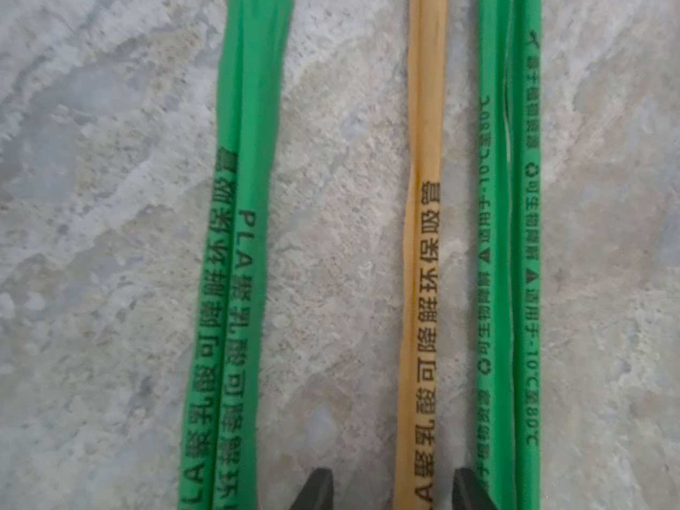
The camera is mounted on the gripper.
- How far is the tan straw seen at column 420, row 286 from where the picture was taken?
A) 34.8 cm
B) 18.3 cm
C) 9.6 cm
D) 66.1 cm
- C
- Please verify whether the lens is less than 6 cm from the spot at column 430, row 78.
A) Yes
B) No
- B
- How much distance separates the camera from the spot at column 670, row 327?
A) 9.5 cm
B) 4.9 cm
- A
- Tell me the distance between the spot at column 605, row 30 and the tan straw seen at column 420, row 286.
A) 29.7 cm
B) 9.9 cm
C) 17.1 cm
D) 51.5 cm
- B
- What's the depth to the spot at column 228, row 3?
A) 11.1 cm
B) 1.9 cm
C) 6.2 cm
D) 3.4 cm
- A
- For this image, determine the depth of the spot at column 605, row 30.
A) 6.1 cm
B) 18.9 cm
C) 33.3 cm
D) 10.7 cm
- D
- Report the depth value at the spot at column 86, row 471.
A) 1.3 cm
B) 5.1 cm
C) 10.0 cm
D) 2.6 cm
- C
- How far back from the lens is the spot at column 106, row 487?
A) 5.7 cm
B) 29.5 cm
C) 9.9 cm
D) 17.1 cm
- C
